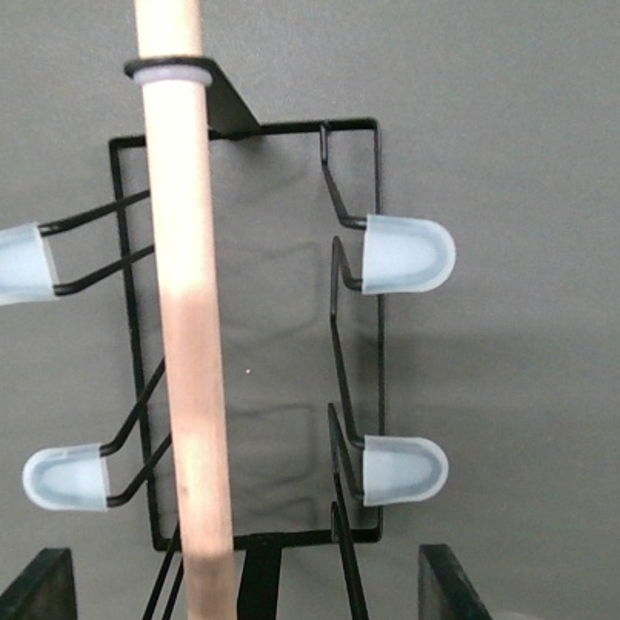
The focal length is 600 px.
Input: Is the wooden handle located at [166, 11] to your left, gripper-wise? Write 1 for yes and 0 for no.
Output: 1
